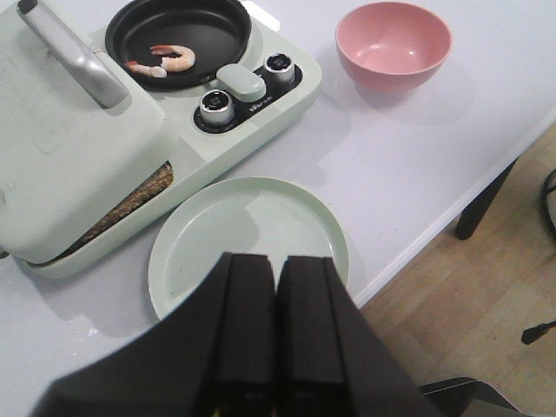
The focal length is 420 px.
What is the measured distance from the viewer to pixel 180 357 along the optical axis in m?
0.07

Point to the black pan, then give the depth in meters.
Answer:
[177,30], 0.526 meters

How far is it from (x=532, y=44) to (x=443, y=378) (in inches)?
33.75

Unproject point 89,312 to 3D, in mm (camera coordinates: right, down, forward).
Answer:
(-173, 113, 393)

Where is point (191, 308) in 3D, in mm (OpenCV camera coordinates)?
(-17, 24, 85)

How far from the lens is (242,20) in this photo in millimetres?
508

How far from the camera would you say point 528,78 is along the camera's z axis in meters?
0.53

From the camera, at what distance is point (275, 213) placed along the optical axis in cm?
43.4

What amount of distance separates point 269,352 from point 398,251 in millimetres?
356

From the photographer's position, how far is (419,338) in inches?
45.25

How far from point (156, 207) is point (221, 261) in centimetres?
30.3

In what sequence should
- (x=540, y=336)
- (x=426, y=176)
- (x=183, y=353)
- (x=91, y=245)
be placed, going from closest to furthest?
(x=183, y=353)
(x=91, y=245)
(x=426, y=176)
(x=540, y=336)

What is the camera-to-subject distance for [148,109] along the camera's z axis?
347mm

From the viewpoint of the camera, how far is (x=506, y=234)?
1.29 m

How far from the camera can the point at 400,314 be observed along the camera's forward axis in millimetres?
1186

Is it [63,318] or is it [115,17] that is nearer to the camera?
[63,318]

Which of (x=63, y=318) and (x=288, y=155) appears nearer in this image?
(x=63, y=318)
